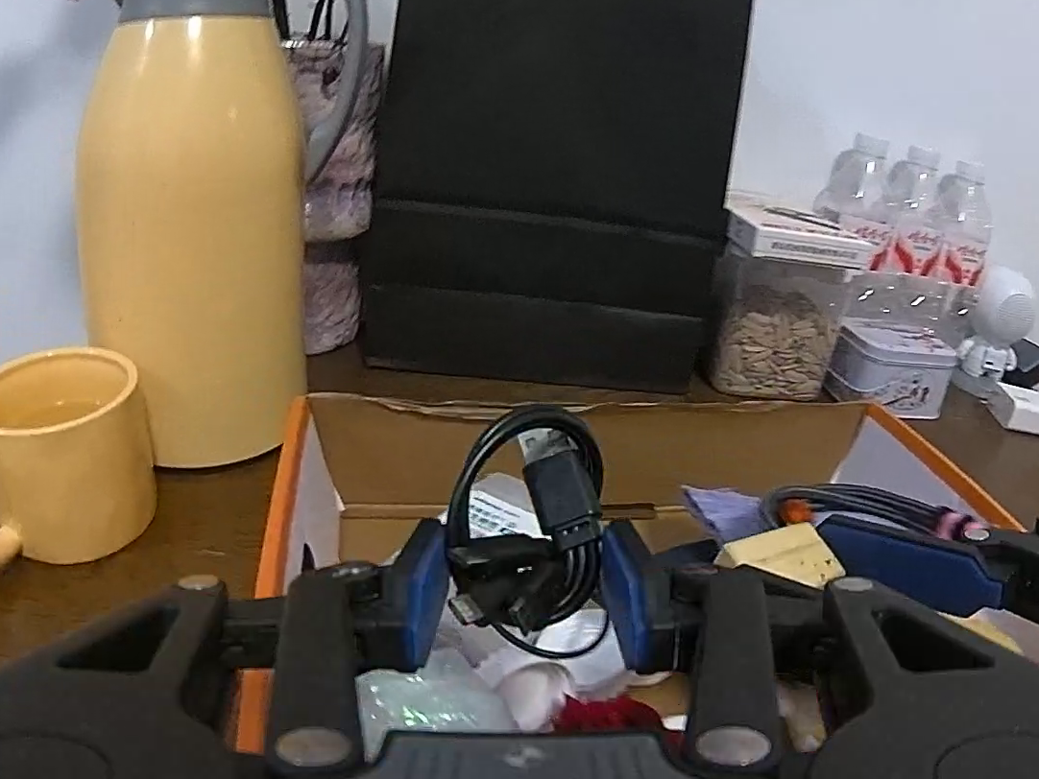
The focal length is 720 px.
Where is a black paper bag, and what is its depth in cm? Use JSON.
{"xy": [552, 167], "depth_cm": 49.1}
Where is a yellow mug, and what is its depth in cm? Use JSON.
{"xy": [54, 452], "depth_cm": 26.4}
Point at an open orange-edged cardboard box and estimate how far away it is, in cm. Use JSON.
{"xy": [716, 441], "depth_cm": 38.3}
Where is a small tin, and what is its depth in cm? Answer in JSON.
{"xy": [889, 368], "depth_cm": 53.3}
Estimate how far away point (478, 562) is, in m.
0.15
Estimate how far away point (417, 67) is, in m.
0.46
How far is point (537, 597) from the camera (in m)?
0.15
